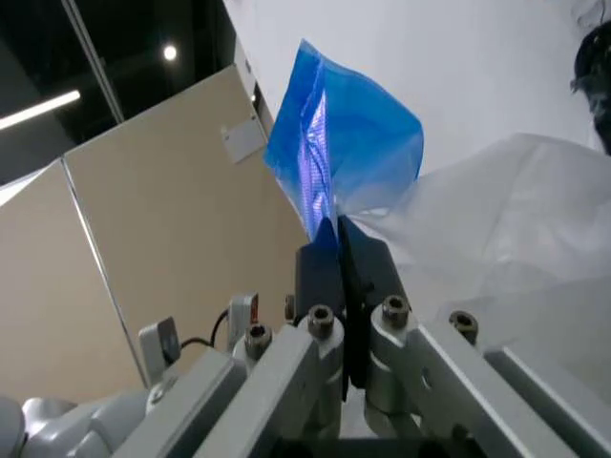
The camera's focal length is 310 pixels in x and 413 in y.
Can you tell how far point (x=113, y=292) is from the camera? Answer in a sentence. Point (x=113, y=292) is at a depth of 203.2 centimetres.
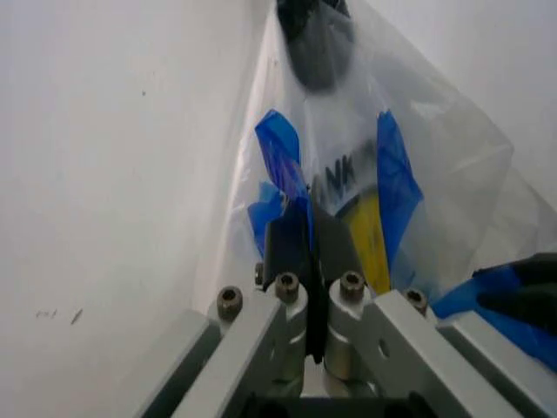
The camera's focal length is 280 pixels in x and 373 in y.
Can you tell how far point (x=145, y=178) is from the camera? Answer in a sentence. Point (x=145, y=178) is at a depth of 21.9 centimetres.
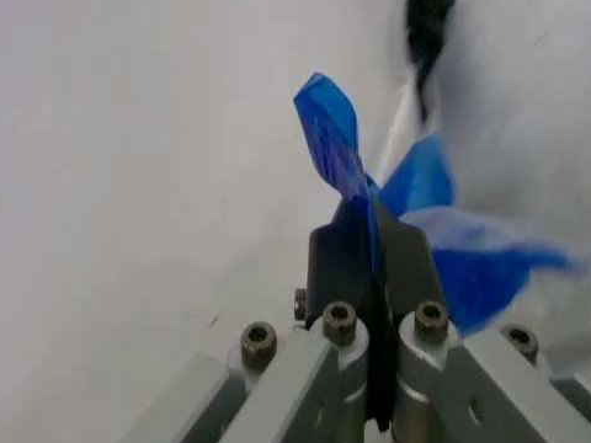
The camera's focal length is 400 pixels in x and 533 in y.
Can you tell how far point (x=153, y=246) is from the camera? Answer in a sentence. Point (x=153, y=246) is at a depth of 34.4 centimetres.
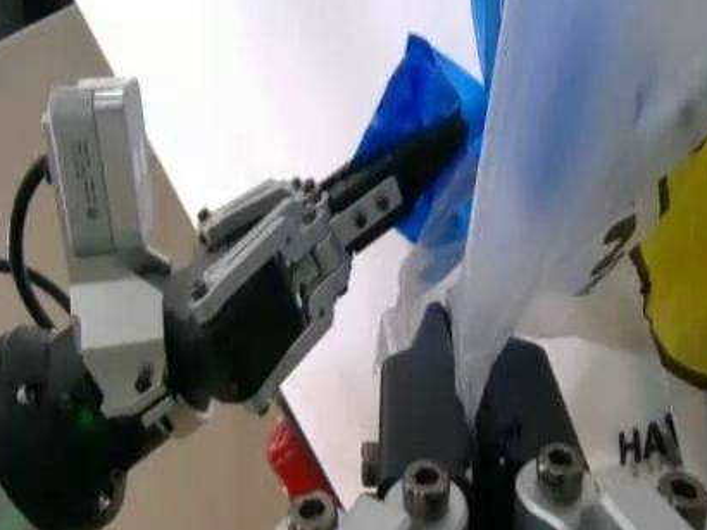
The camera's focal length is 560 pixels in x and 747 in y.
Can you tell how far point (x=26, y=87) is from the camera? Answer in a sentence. Point (x=26, y=87) is at a depth of 218.4 centimetres.
